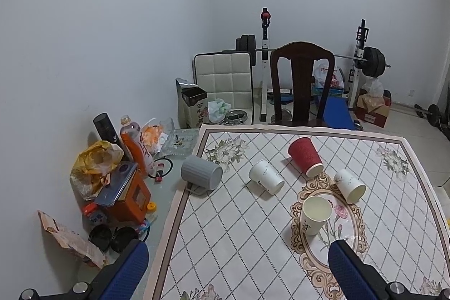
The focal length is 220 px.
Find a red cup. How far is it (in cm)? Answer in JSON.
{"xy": [304, 156], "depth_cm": 64.5}
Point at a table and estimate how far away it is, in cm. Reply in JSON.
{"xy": [253, 256], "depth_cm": 51.0}
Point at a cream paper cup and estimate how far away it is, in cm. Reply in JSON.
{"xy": [315, 215], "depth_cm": 48.3}
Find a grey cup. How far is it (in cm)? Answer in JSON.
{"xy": [201, 172], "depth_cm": 61.5}
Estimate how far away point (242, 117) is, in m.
1.45
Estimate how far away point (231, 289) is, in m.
0.46
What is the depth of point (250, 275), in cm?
47.6
